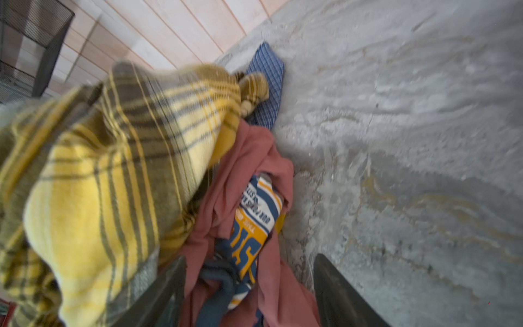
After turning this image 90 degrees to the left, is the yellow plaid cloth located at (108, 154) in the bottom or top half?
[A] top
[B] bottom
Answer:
B
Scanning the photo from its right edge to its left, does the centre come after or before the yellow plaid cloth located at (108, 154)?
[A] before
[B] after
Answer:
A
